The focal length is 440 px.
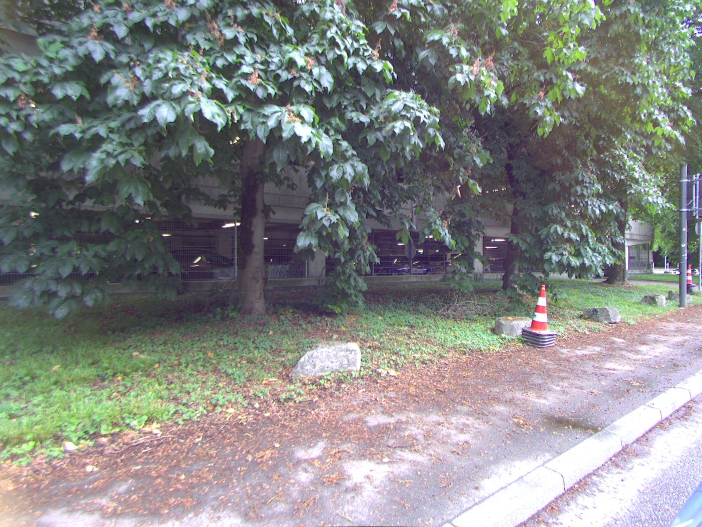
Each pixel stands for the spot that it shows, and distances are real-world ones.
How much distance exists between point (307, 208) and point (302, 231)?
0.64 ft

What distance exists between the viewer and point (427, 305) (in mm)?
9710

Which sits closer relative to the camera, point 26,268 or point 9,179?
point 9,179

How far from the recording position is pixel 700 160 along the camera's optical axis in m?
14.8

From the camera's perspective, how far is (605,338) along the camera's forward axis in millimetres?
7434

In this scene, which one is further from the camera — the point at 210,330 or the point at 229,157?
the point at 210,330

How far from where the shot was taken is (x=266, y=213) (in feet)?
23.9

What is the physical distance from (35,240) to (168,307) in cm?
255

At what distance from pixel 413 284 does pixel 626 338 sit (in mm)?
7416

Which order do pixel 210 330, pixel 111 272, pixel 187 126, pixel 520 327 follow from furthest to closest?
pixel 520 327, pixel 210 330, pixel 111 272, pixel 187 126

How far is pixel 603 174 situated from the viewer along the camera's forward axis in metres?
9.29

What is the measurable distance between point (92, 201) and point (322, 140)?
8.33 meters

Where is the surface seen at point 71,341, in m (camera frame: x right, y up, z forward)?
(-3.21, -0.86, 5.20)

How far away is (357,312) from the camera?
334 inches

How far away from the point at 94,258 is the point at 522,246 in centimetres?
756

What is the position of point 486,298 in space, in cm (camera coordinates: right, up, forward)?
(343, -86, 1087)

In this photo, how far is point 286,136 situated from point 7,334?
4.47 m

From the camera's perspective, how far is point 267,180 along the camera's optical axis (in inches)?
269

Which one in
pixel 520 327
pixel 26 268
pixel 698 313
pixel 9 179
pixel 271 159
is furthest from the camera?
pixel 698 313

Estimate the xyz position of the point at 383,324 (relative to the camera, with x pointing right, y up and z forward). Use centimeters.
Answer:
(54, -98, 721)

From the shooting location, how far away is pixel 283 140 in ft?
11.1

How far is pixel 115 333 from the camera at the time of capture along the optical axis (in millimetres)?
5573

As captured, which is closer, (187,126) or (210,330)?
(187,126)
